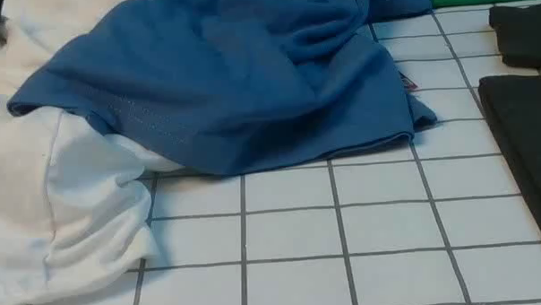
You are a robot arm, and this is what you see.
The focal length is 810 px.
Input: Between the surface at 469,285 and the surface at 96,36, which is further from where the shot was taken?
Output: The surface at 96,36.
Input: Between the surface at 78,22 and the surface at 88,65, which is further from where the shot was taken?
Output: The surface at 78,22.
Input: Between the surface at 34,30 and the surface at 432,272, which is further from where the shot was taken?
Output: The surface at 34,30.
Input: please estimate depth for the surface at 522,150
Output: 43.4 centimeters from the camera.
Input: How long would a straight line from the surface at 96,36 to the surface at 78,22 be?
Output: roughly 5.3 centimeters
